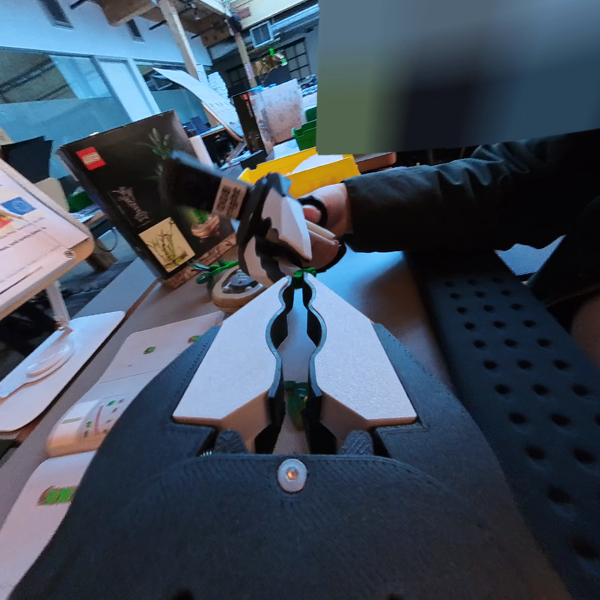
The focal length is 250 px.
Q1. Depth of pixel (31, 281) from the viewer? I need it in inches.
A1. 13.3 in

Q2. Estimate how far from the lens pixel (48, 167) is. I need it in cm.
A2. 151.4 cm

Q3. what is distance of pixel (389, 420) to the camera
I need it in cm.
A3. 6.4 cm

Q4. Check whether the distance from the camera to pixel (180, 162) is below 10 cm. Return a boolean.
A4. False

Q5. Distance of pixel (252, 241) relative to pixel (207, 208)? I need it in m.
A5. 0.076 m

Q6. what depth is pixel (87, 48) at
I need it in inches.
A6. 170.8 in

